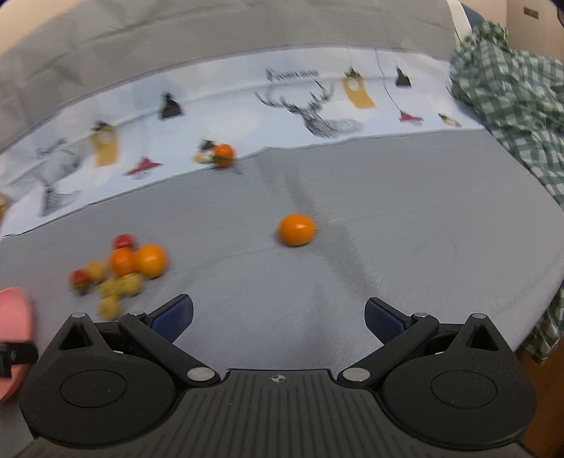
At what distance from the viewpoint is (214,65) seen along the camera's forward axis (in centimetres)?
48.6

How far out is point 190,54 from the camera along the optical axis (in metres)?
0.454

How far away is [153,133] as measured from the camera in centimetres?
50.3

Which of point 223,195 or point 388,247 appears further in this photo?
point 223,195

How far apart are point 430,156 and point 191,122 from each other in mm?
494

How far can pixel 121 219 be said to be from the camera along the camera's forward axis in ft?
1.195

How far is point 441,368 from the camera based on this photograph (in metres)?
0.053

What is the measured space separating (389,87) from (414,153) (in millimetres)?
288

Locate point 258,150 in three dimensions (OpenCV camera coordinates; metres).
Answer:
(-0.038, -0.151, 0.452)

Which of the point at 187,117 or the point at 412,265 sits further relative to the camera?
the point at 187,117

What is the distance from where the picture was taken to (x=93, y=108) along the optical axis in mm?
417

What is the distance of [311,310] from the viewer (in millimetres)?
246

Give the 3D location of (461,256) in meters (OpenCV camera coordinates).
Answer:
(0.228, 0.026, 0.272)

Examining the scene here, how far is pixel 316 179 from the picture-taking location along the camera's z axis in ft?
1.268

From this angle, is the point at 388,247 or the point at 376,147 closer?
the point at 388,247

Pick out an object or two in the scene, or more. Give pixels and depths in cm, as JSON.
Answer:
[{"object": "lone orange", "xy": [297, 229], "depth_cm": 29.5}]

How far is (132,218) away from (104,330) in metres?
0.333

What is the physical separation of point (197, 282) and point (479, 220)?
15.61 inches
